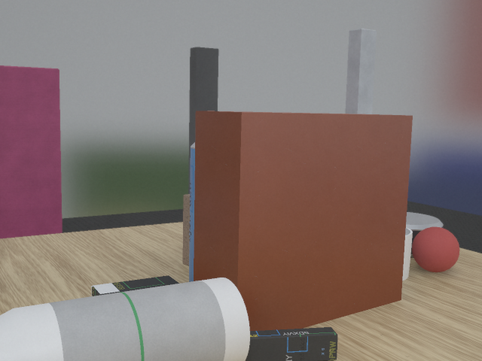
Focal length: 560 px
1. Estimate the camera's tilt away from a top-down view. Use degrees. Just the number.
83
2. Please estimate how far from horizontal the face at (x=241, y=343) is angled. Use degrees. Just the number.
86
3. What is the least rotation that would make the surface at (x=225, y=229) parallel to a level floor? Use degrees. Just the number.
90
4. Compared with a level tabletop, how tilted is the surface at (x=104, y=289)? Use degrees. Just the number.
0
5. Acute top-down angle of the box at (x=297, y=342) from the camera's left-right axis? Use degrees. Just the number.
11
